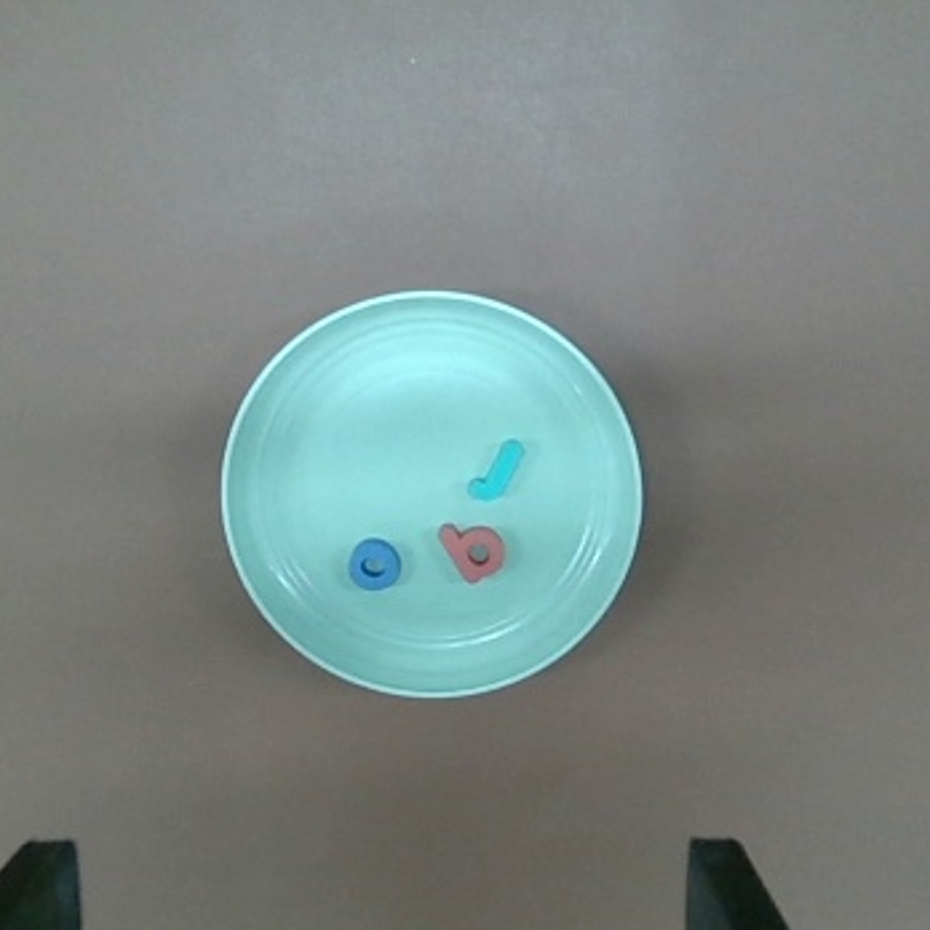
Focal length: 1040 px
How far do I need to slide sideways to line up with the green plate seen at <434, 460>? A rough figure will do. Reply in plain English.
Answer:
Approximately 1 mm to the right.
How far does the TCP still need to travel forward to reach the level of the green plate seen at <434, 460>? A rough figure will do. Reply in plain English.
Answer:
Around 346 mm forward.
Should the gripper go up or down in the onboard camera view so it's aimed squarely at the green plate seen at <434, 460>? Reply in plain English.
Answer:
Shift up.
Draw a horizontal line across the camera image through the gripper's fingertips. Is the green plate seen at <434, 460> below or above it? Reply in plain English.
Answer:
In the camera image, the green plate seen at <434, 460> is above the gripper's fingertips.
